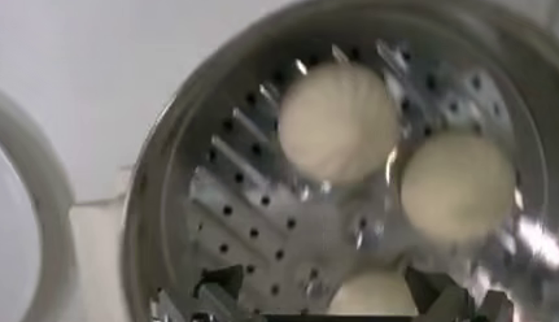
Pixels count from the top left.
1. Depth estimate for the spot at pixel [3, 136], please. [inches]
12.6
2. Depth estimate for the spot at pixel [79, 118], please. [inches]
12.5
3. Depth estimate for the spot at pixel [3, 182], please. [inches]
12.9
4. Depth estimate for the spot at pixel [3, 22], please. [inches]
12.1
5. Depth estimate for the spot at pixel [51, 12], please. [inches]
11.9
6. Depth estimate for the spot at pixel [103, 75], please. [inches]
12.2
